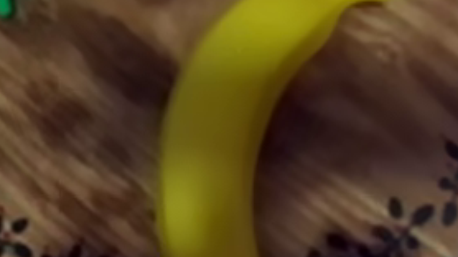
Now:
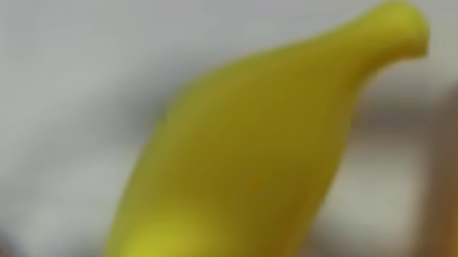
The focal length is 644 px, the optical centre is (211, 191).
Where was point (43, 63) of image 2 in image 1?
out of view
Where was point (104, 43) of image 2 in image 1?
out of view
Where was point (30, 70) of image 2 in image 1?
out of view
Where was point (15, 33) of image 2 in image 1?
out of view
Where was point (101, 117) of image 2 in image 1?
out of view
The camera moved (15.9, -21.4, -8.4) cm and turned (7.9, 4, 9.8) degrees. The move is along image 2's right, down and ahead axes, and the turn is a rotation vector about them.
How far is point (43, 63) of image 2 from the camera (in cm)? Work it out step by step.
Match in image 1: out of view, so can't triangulate
Depth by eye ~ 34.4 cm
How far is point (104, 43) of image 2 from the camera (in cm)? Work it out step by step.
Match in image 1: out of view, so can't triangulate
Depth by eye ~ 34.2 cm
